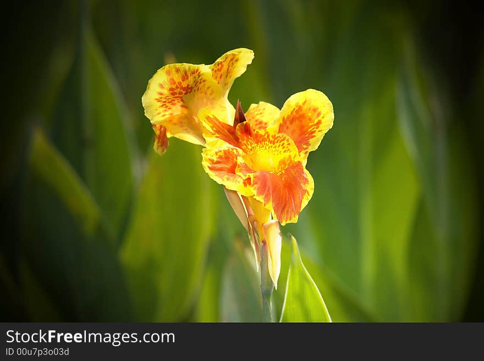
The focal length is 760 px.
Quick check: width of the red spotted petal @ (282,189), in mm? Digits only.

34

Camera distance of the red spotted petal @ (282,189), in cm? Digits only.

33.4

